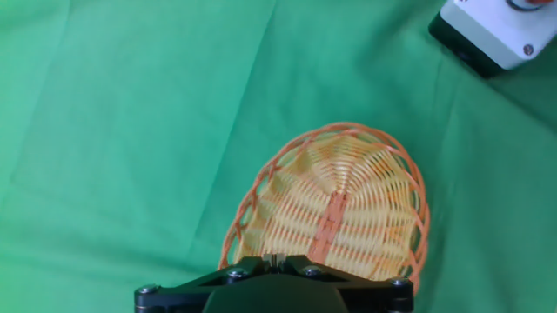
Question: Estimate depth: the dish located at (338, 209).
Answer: That's 0.332 m.

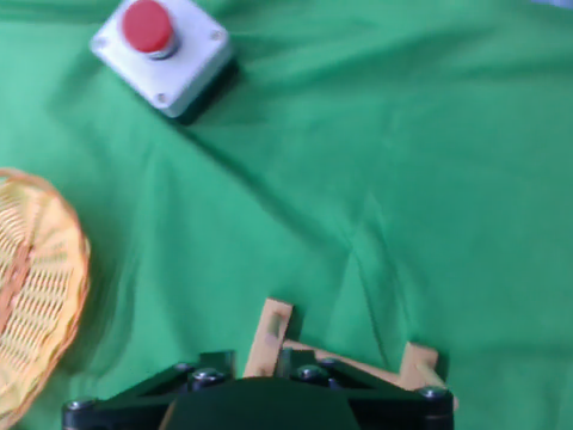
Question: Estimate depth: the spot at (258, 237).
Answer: That's 0.434 m.

